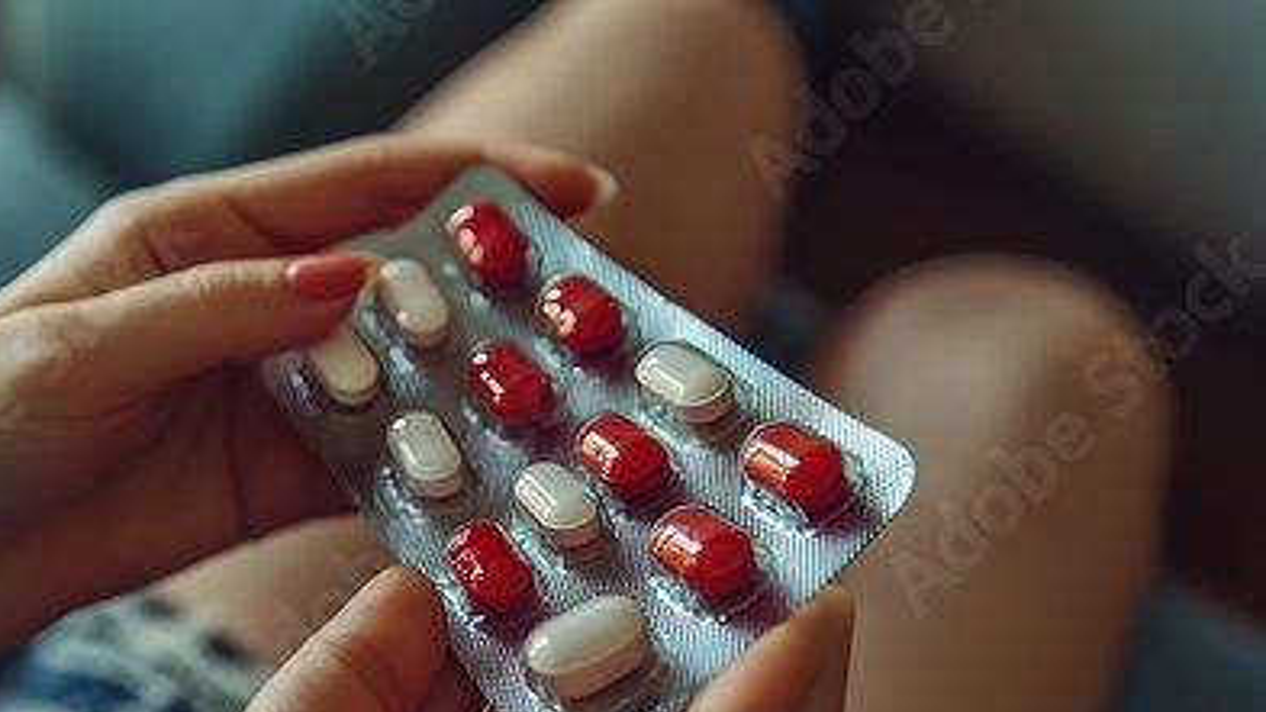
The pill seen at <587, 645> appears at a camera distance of 13.9 in.
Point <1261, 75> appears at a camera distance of 19.1 in.
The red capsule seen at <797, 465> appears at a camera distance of 14.1 in.
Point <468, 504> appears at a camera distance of 15.0 in.
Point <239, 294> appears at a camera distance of 15.1 in.
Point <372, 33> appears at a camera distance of 19.1 in.
